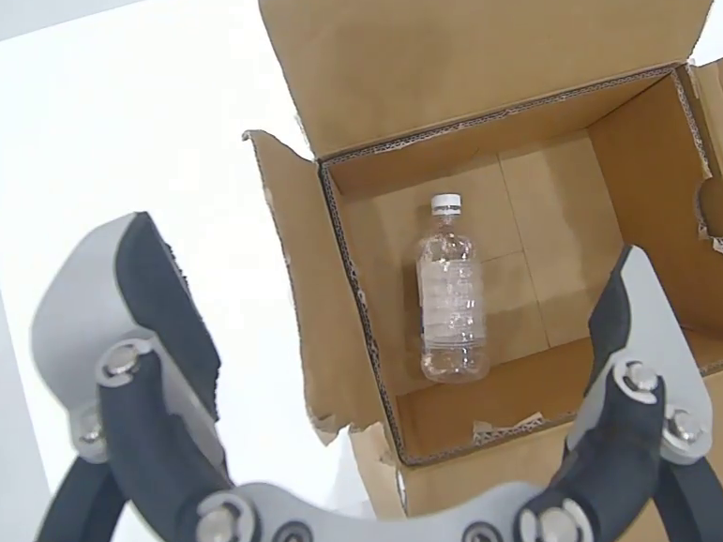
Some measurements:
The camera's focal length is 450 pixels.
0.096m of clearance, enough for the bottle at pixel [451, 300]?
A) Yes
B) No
A

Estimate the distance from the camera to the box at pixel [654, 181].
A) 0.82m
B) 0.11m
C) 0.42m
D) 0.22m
C

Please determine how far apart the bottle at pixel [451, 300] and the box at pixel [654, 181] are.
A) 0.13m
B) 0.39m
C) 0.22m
C

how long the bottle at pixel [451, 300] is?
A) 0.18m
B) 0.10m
A

